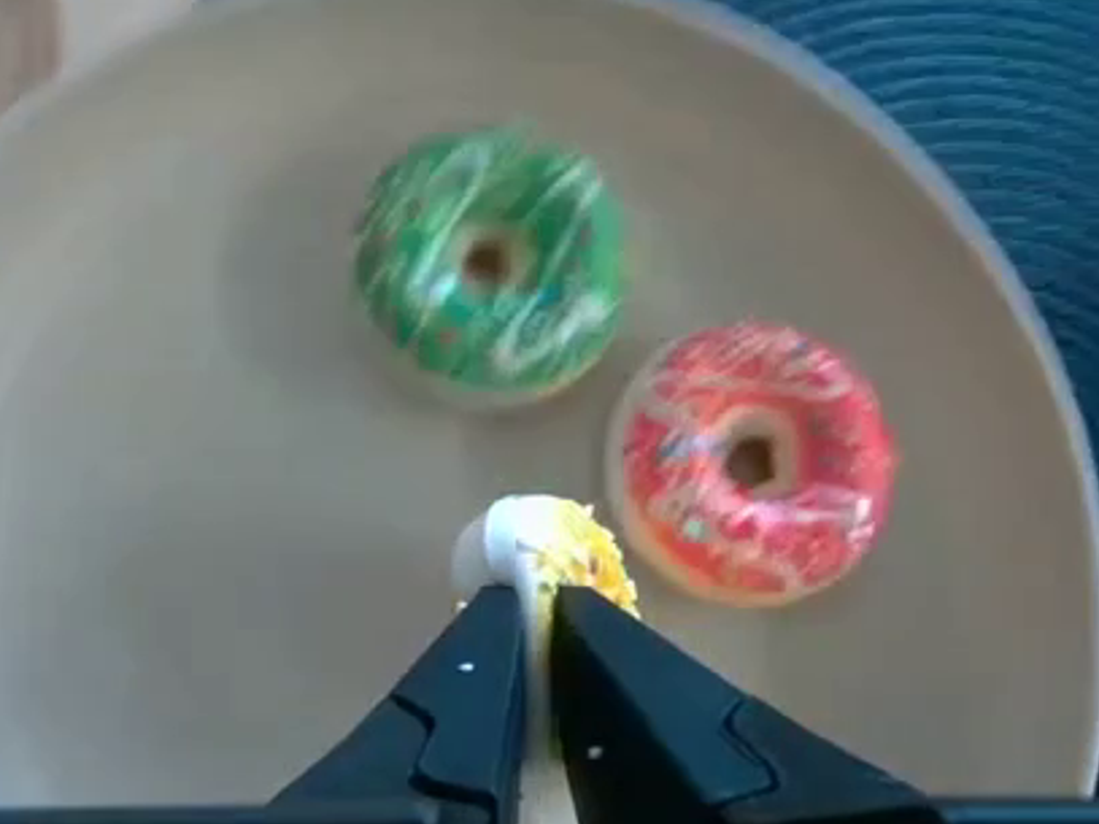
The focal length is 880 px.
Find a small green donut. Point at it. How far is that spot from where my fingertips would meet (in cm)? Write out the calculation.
Where the fingertips would meet: pixel (551, 622), depth ≈ 10.9 cm
Small green donut: pixel (490, 263), depth ≈ 15.2 cm
Forward = object depth - fingertip depth = 15.2 - 10.9 = 4.3 cm
Right of the fingertips ≈ -0.6 cm
Down from the fingertips ≈ -5.5 cm
Total distance = sqrt(forward^2 + right^2 + down^2) = sqrt(4.3^2 + (-0.6)^2 + (-5.5)^2) = 7.0 cm
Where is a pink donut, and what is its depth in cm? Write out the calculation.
Pixel: (749, 436)
Edge pixels: (608, 463), (895, 463)
Span in pixels = 895 - 608 = 287 px
Real span ≈ 4.7 cm
Depth = focal length * real span / span in pixels = 880 * 4.7 / 287 = 14.4 cm
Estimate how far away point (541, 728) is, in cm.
10.1
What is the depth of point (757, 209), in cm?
16.3
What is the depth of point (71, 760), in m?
0.140
